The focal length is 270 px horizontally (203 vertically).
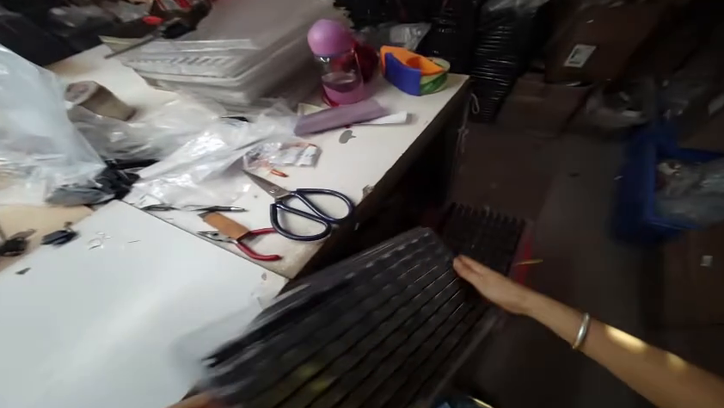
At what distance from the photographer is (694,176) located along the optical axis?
0.91 m

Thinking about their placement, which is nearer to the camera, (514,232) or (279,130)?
(279,130)

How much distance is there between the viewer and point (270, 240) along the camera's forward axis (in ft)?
1.11

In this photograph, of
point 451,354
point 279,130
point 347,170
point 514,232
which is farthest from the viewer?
point 514,232

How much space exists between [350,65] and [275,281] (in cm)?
46.8

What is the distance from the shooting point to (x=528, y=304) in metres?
0.31

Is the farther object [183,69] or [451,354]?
[183,69]

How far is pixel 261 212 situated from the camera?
0.37 metres

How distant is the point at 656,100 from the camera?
1166mm

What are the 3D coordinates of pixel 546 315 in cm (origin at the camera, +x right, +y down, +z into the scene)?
(22.4, 18.1, 30.0)

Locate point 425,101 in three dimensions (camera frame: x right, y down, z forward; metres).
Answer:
(0.115, -0.247, 0.481)

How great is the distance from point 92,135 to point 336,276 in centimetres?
51.1

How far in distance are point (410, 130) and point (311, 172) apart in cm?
18.5

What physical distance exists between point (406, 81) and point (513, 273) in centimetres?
55.3

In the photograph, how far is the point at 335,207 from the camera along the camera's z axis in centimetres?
35.3

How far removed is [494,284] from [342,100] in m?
0.48

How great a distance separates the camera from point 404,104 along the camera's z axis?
1.591 feet

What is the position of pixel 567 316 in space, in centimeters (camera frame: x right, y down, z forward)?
(24.3, 17.8, 29.1)

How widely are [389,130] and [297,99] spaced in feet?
0.63

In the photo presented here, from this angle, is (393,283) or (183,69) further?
(183,69)

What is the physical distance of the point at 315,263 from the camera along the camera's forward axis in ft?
1.04

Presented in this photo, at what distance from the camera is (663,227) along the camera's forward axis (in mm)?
811

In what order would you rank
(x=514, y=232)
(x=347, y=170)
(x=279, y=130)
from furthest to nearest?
(x=514, y=232) → (x=279, y=130) → (x=347, y=170)
